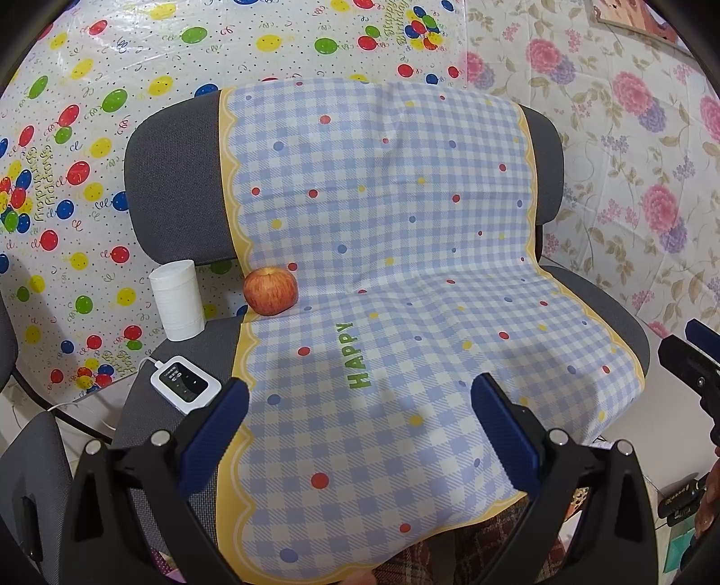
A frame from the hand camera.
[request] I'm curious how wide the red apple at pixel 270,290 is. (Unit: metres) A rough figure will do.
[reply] 0.08 m.
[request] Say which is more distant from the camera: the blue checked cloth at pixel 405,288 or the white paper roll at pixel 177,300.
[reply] The blue checked cloth.
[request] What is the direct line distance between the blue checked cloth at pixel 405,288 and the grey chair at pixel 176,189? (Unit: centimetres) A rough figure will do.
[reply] 40 cm.
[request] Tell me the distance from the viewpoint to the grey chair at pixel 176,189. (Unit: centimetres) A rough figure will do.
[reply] 32 cm.
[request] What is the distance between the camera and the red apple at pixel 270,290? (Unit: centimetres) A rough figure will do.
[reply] 38 cm.
